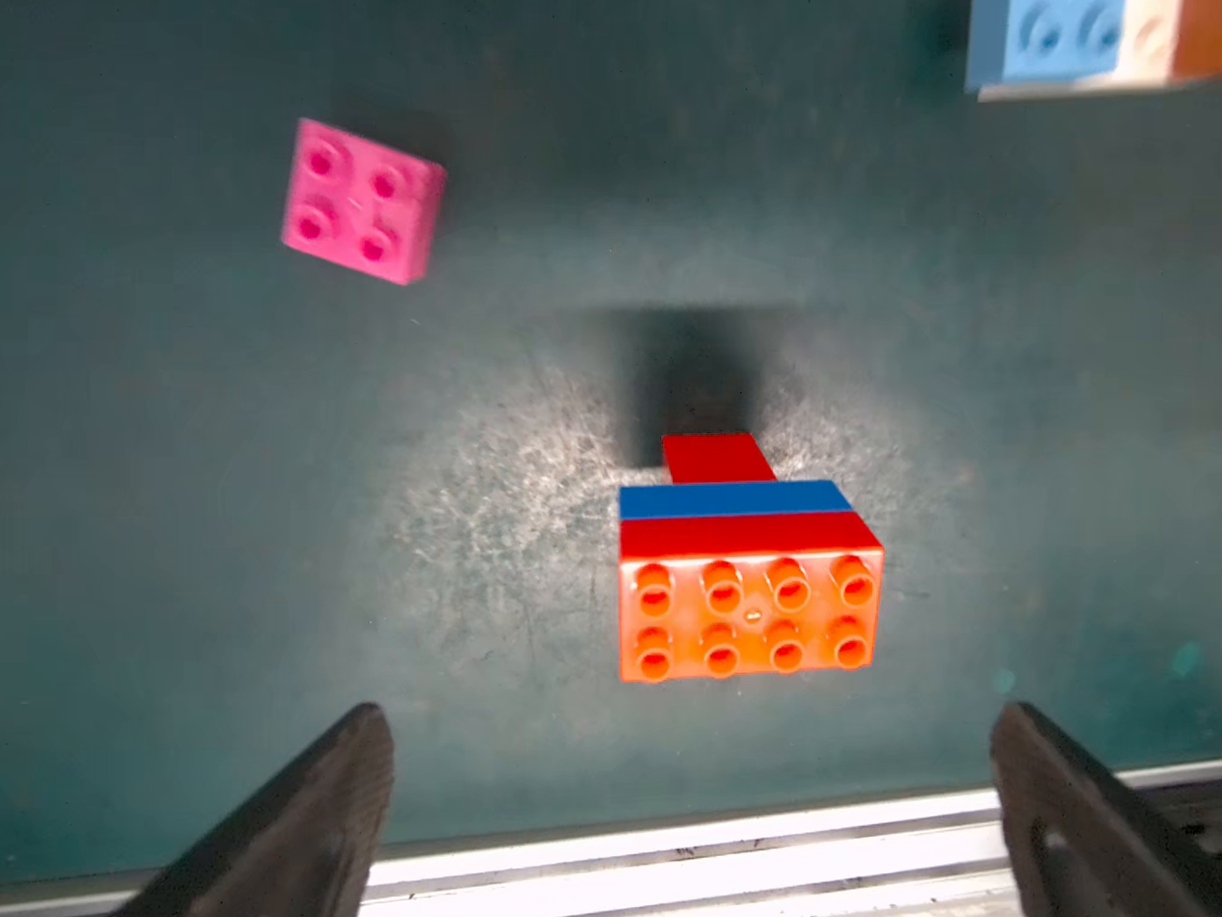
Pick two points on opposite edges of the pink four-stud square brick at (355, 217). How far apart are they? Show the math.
Actual size ≈ 3.2 cm
Edge pixels: (340, 265), (379, 145)
Apparent size = √((379 − 340)² + (265 − 145)²) = 126 px
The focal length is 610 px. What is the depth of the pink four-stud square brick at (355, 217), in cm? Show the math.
Distance = focal length × actual size / apparent size = 610 × 3.2 / 126 = 15.5 cm
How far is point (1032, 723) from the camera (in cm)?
9.0
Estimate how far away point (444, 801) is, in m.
0.242
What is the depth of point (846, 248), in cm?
20.2
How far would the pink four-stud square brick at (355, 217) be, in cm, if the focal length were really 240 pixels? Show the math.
Distance = focal length × actual size / apparent size = 240 × 3.2 / 126 = 6.1 cm
